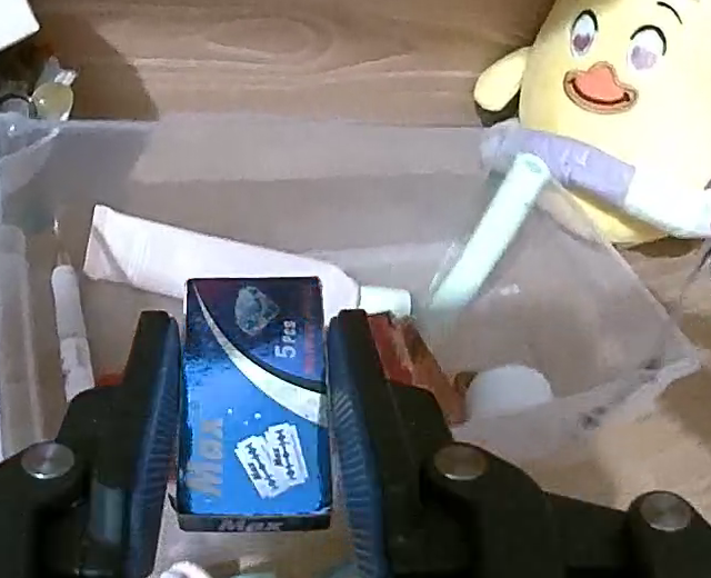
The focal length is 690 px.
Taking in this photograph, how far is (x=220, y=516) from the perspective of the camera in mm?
104

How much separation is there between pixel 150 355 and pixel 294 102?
1.106ft

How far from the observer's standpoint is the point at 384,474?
0.269 feet

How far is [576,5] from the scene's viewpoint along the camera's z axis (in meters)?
0.376

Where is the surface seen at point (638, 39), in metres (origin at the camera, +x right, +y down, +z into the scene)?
(0.164, -0.132, 0.343)

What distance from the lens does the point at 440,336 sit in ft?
1.063

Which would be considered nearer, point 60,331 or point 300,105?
point 60,331

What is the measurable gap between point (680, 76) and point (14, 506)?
37.5cm

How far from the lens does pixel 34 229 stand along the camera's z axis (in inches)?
10.60

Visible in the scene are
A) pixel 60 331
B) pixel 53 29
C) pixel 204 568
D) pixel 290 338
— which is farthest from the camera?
pixel 53 29

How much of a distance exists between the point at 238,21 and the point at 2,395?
0.269m

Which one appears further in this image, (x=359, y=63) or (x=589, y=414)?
(x=359, y=63)

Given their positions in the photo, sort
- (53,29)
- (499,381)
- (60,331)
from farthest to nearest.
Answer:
(53,29) → (499,381) → (60,331)

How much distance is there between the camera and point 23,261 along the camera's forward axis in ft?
0.863

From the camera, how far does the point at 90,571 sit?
0.066m

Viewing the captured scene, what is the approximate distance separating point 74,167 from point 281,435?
0.190 m

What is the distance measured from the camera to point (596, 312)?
0.303 meters

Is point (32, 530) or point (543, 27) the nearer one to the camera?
point (32, 530)

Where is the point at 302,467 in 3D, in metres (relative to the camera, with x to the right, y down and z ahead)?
(-0.008, 0.029, 0.108)

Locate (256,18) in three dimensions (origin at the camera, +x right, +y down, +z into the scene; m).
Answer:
(-0.054, -0.152, 0.360)

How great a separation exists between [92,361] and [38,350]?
0.022 metres

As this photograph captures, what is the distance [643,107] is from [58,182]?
30.3 centimetres

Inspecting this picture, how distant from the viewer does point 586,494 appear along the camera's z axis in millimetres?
289
